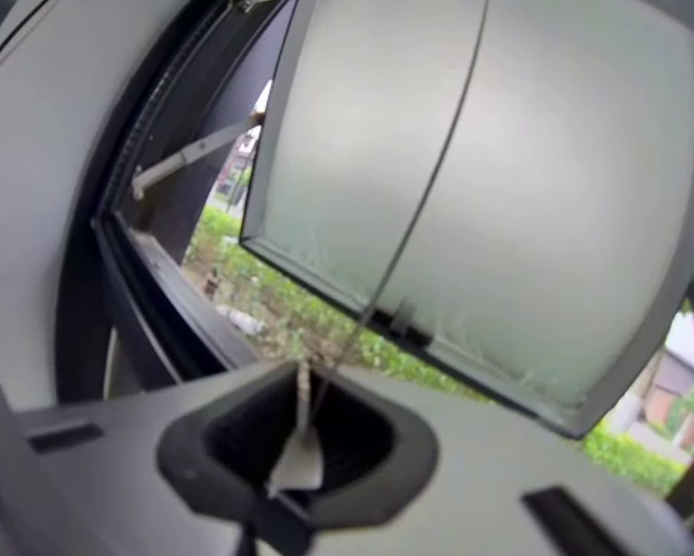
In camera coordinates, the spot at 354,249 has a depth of 0.418 meters.
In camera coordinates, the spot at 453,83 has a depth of 0.273 meters.
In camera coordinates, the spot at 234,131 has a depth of 0.350 meters.
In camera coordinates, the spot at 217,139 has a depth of 0.330 meters.
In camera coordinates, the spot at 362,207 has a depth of 0.393 meters.
